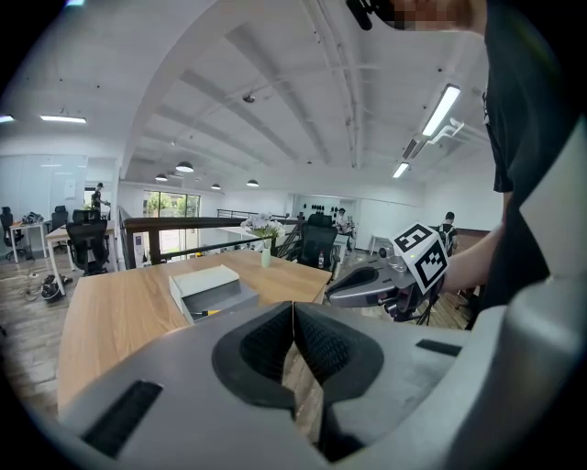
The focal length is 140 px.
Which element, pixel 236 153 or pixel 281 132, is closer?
pixel 281 132

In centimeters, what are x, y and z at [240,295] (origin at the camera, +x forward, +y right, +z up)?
(53.1, -21.6, -25.1)

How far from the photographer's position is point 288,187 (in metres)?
5.87

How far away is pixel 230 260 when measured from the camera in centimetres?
90.7

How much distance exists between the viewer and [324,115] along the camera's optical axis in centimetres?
262.3

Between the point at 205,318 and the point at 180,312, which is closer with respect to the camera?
the point at 205,318

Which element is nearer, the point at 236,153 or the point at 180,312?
the point at 180,312

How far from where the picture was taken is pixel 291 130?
3.50m

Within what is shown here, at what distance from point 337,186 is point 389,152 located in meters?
2.32

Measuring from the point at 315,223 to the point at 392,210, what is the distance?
4336 mm

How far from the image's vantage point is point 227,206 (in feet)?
20.98

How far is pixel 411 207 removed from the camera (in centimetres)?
420.9

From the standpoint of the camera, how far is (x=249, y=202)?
6323mm

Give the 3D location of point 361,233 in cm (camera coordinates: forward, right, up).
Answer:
(505.0, 267.6, 4.6)

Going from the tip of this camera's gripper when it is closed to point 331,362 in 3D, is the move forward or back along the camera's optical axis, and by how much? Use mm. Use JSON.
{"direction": "back", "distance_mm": 45}

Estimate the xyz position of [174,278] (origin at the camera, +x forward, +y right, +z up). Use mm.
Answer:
(419, -446, -166)

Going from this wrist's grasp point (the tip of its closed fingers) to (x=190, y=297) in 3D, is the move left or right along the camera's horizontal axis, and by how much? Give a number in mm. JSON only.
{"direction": "left", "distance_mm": 352}

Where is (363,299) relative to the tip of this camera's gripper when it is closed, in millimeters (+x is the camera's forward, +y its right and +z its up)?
(79, 101, -47)

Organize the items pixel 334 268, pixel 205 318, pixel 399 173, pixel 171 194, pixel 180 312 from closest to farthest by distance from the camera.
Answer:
1. pixel 205 318
2. pixel 180 312
3. pixel 334 268
4. pixel 399 173
5. pixel 171 194

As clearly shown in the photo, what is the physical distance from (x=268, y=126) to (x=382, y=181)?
4.49m

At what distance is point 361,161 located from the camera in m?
4.31

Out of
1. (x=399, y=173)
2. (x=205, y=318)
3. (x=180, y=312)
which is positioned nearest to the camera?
(x=205, y=318)

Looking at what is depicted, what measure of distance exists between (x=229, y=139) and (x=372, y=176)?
5.39 metres

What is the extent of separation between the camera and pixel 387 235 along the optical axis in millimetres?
4625

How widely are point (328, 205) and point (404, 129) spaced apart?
372.5 cm

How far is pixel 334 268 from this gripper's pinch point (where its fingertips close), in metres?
1.70

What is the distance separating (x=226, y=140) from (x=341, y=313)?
17.455ft
